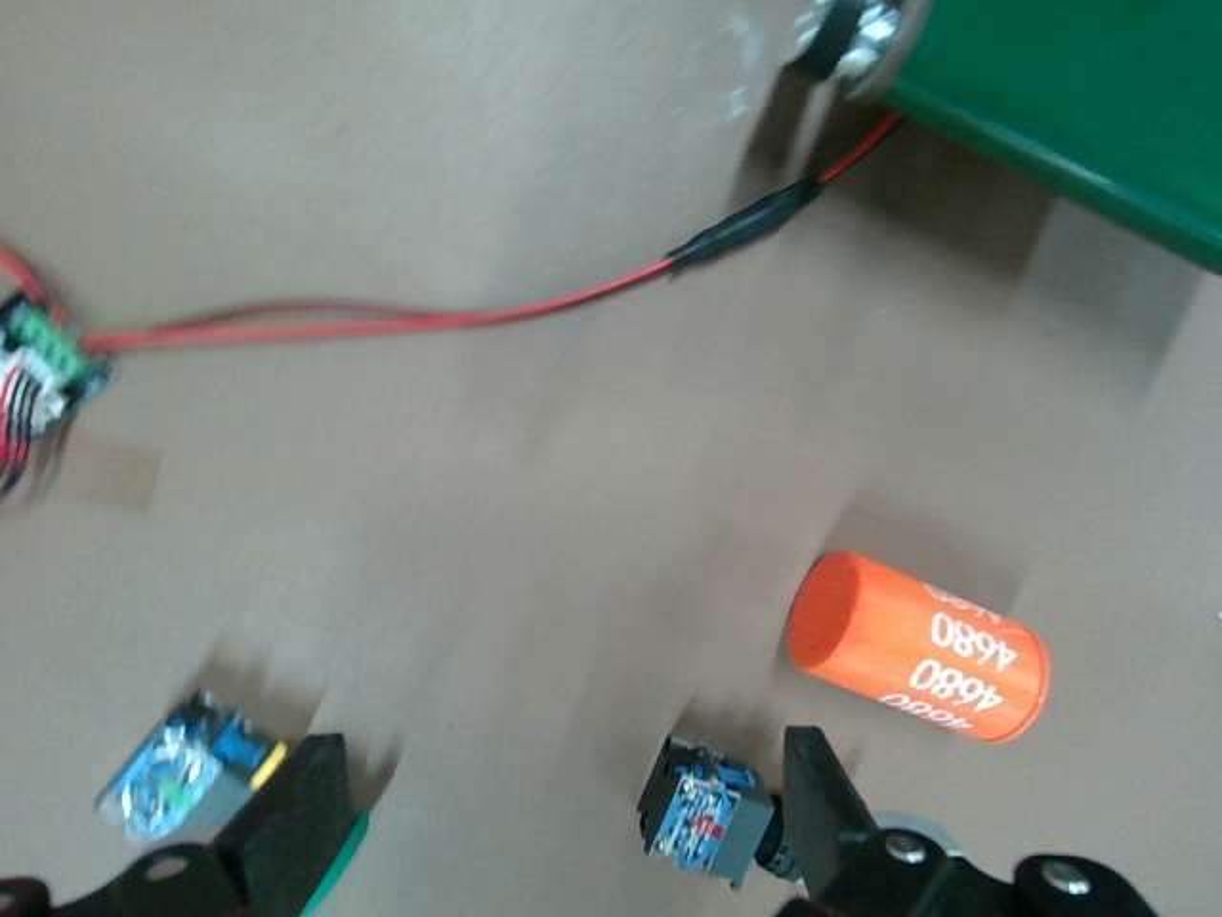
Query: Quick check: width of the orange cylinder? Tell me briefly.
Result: About 44 millimetres.
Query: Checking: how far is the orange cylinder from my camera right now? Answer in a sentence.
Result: I'd estimate 245 millimetres.
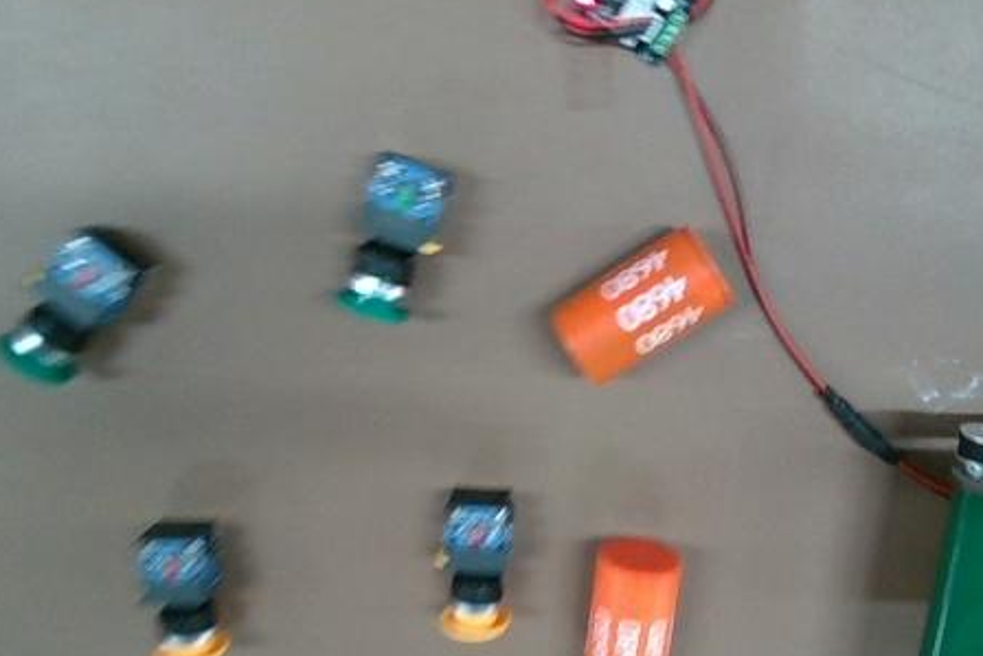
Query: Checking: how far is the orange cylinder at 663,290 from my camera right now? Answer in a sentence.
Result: I'd estimate 399 millimetres.
